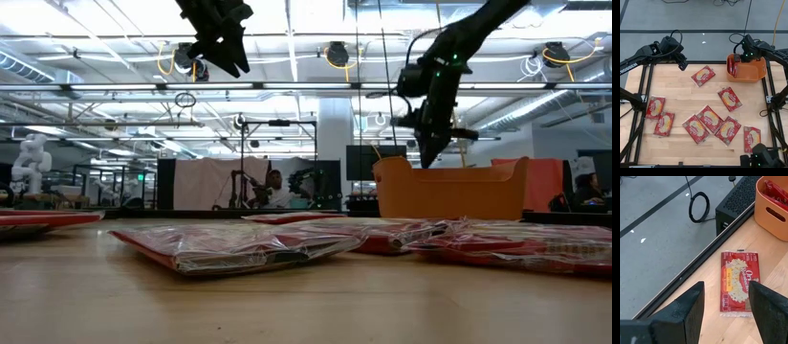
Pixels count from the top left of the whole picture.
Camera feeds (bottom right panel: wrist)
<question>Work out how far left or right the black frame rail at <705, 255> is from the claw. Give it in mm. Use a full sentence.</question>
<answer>Laterally, the black frame rail at <705, 255> lies away from the gripper tips by 40 mm to the left.</answer>
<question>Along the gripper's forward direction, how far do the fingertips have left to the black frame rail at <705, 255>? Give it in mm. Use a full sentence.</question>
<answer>Looking down the gripper's axis, the fingertips are behind the black frame rail at <705, 255> by 305 mm.</answer>
